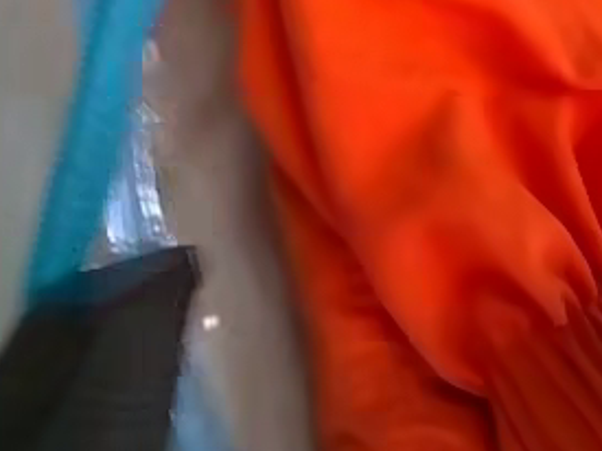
What's the z-distance of pixel [600, 228] from the camera? Round it. Use a full sentence. -> Pixel [600, 228] is at a depth of 4 in.
depth of pixel [589, 421]
Round it. Use a full sentence. -> The distance between the lens and pixel [589, 421] is 4 in.
Tell me which of pixel [33, 347] and pixel [283, 224] is more distant from the lens. Use a full sentence. -> Of pixel [33, 347] and pixel [283, 224], the more distant from the viewpoint is pixel [283, 224].
How much distance separates the camera from pixel [438, 171]? Round it. Use a full sentence. -> The distance between the lens and pixel [438, 171] is 4 in.
Checking: how far is pixel [541, 154] from my camera right now? Round it. Use a full sentence. -> By my estimate, pixel [541, 154] is 4 in from the camera.
What's the z-distance of pixel [467, 296] from the camera? Round it. Use a full sentence. -> By my estimate, pixel [467, 296] is 4 in from the camera.
